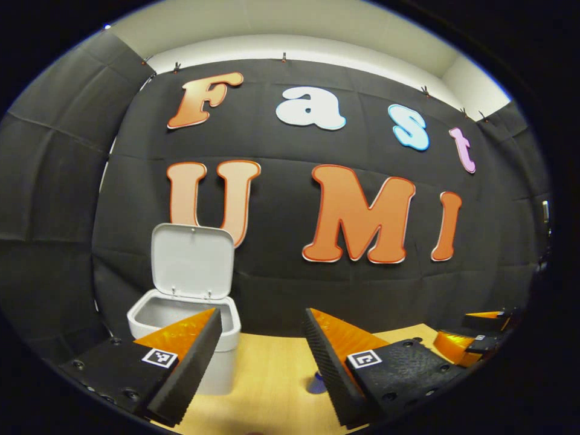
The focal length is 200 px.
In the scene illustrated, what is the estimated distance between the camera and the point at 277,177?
1.897ft

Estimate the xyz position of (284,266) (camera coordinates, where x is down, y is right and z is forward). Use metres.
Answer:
(0.173, -0.015, 0.589)

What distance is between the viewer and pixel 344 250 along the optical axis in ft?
1.940

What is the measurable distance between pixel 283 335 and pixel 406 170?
859 mm

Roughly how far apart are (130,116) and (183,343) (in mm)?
993

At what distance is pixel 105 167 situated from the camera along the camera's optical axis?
49.0 centimetres

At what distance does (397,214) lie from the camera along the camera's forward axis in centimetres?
58.9

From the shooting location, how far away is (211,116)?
1.977 ft

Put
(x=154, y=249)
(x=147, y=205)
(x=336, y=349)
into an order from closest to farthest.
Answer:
1. (x=336, y=349)
2. (x=154, y=249)
3. (x=147, y=205)

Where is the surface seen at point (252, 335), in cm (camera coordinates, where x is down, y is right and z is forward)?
(57.1, -14.1, 66.9)

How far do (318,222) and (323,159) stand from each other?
0.225 meters

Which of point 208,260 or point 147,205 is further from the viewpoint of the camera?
point 147,205

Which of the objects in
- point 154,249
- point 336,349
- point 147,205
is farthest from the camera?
point 147,205

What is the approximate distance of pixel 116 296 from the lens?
48.7 centimetres

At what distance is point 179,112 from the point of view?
23.77 inches

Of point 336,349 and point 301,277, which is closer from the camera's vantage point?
point 336,349

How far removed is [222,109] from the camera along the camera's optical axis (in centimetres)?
60.4

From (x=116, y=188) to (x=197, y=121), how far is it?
0.444 meters

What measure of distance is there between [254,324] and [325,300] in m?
0.296

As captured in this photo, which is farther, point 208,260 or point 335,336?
point 208,260

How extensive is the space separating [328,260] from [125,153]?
35.53 inches

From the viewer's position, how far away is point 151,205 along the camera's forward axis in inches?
22.80

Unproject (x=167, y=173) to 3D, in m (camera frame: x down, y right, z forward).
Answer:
(-0.188, -0.436, 0.581)
